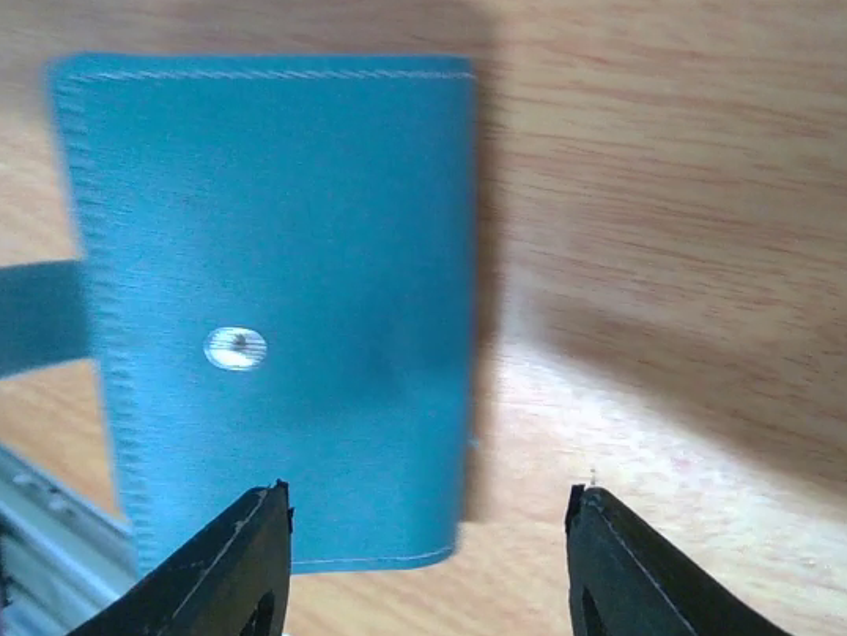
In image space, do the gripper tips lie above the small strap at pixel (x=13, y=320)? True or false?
False.

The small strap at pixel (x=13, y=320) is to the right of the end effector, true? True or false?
false

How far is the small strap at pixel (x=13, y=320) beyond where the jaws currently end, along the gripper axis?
That'd be 2.7 cm.

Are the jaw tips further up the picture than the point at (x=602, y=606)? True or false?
True.

